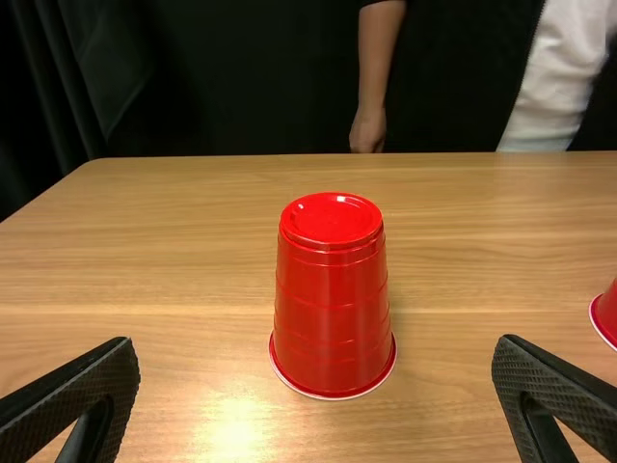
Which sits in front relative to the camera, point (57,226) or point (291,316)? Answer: point (291,316)
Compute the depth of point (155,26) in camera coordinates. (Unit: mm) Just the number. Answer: 600
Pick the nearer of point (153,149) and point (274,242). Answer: point (274,242)
